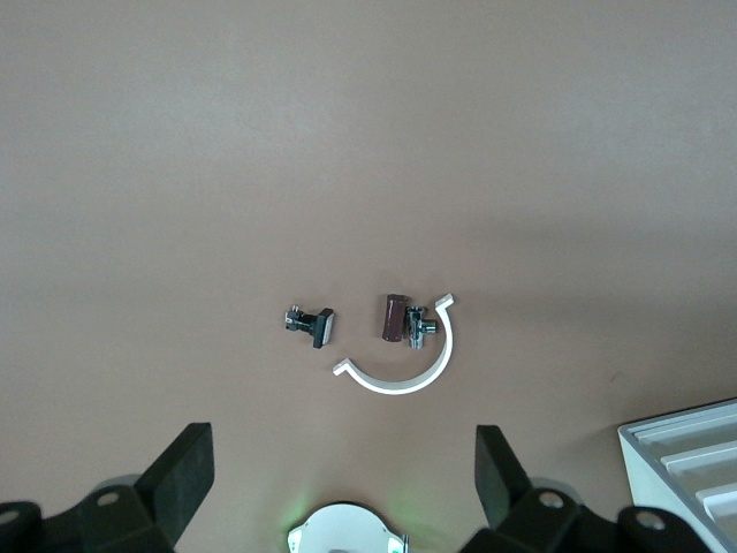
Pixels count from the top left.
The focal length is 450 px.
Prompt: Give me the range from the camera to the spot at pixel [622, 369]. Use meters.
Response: 0.636

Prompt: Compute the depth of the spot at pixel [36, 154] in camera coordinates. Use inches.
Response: 23.3

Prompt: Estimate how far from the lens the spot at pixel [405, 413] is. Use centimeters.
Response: 66.8

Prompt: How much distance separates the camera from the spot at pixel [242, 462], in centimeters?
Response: 70.4

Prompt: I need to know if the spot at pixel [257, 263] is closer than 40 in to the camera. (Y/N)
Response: Y.

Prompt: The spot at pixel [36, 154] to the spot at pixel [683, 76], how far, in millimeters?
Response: 830

